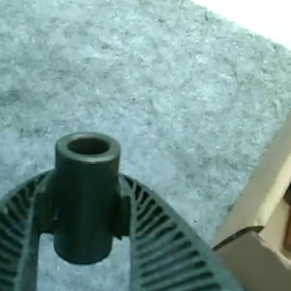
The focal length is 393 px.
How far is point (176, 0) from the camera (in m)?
0.256
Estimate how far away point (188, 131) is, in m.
0.205
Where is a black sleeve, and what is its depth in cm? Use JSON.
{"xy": [85, 191], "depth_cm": 10.6}
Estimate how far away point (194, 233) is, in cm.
9.5
